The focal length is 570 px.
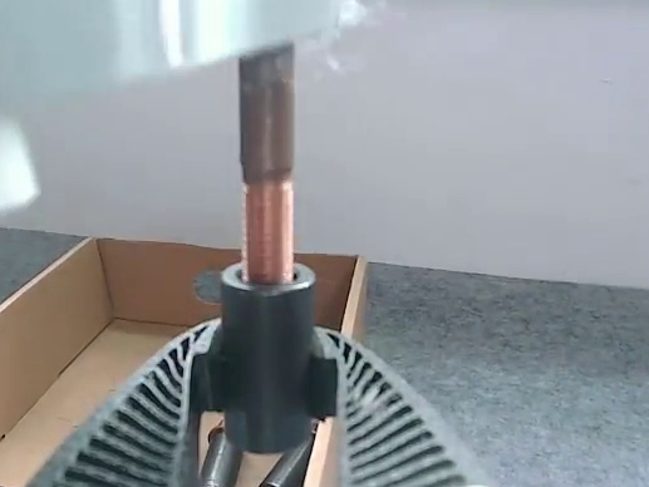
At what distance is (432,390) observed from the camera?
340 mm

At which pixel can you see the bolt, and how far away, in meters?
(266,225), 0.106 meters

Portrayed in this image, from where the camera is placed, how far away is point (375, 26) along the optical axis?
390 mm

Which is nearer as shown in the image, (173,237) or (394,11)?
(394,11)

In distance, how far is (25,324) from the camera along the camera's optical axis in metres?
0.319

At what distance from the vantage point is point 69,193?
0.517 m

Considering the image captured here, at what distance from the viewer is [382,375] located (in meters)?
0.107

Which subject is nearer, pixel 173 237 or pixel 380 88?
pixel 380 88

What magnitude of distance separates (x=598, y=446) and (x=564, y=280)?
0.560ft

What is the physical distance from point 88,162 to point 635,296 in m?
0.455

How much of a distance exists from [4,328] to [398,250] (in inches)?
11.31

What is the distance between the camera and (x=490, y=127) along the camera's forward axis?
1.334 ft

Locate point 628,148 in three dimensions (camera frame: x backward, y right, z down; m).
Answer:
(-0.392, 0.208, -0.065)

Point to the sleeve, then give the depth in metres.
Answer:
(266, 323), 0.109 metres

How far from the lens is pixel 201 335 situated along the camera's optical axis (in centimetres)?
11.9

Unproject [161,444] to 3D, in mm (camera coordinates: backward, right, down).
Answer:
(-91, -26, 32)

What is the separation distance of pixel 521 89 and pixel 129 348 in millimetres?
316

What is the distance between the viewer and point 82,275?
0.369 m

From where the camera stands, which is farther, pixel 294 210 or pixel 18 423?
pixel 294 210
